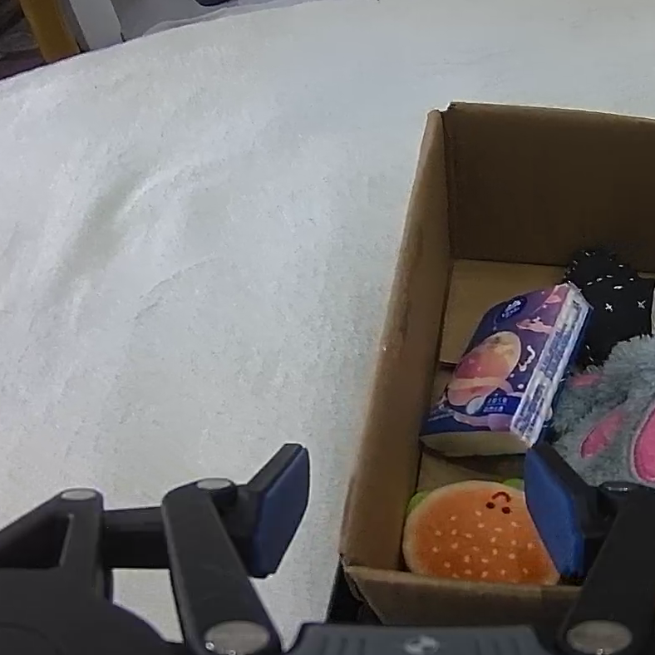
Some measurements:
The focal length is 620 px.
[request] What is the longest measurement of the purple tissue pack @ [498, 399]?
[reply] Best guess, 0.079 m.
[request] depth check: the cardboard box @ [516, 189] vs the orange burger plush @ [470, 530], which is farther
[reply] Looks like the cardboard box.
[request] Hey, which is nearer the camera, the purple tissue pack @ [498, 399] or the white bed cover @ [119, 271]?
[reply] The purple tissue pack, by the look of it.
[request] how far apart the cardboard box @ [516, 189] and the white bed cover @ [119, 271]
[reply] 0.266 m or so.
